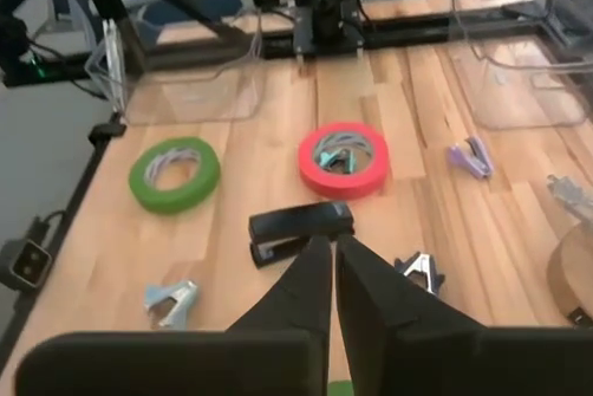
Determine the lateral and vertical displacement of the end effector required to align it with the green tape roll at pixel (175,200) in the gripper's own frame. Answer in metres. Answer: 0.166 m left; 0.133 m down.
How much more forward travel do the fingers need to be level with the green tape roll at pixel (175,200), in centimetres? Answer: Roughly 35.3 cm.
